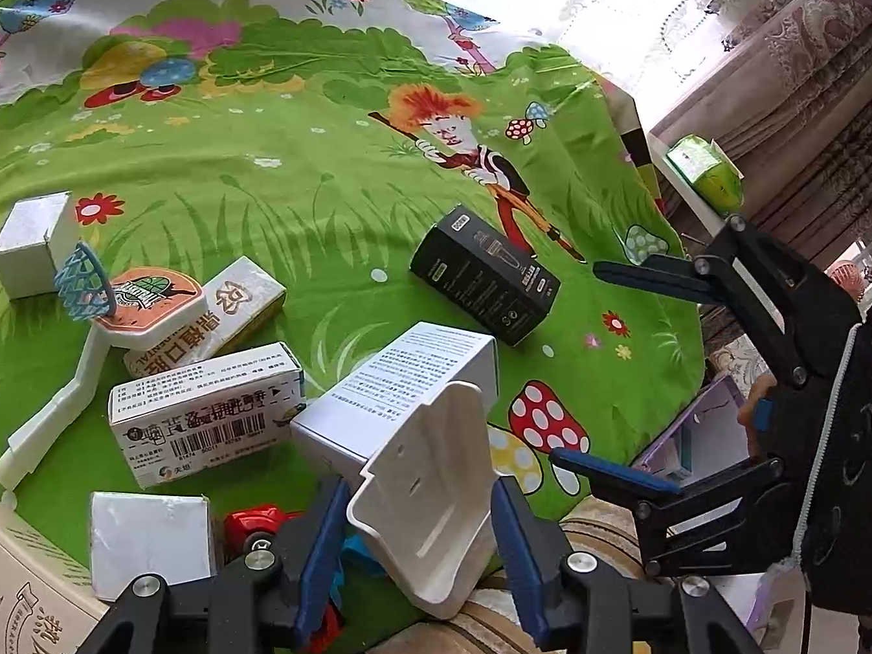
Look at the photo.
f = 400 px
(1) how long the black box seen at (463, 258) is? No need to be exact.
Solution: 82 mm
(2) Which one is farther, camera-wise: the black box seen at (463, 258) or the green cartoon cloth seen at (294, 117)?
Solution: the green cartoon cloth
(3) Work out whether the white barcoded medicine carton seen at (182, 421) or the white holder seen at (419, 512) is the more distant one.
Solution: the white holder
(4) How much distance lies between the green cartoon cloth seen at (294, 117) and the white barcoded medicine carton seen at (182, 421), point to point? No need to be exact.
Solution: 290 mm
